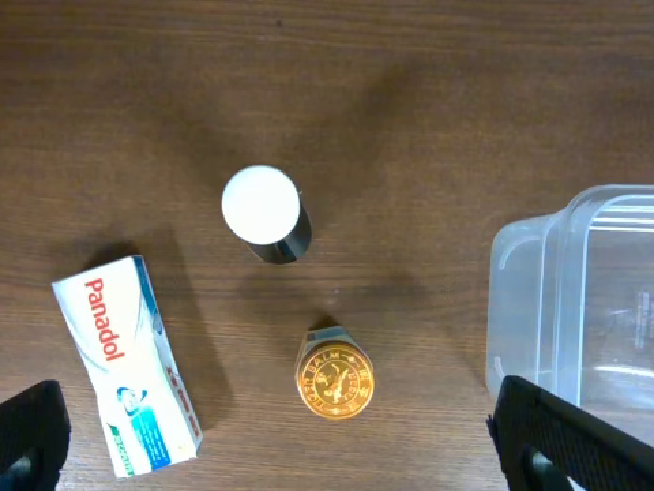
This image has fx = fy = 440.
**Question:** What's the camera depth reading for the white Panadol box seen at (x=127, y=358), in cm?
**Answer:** It's 23.9 centimeters away.

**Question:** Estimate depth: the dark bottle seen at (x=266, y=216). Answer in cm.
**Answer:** Estimated at 17.2 centimeters.

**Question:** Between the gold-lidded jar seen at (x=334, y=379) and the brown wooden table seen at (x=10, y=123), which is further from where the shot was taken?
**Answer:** The brown wooden table is further away.

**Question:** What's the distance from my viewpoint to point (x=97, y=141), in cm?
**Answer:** 27.2 centimeters, roughly.

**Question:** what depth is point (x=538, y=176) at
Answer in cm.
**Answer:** Depth: 29.0 centimeters.

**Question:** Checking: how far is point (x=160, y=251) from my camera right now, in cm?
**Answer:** It's roughly 27.4 centimeters from the lens.

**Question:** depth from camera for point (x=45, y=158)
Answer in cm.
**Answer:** Maybe 27.0 centimeters.

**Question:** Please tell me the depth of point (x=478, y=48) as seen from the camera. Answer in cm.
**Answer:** Maybe 28.9 centimeters.

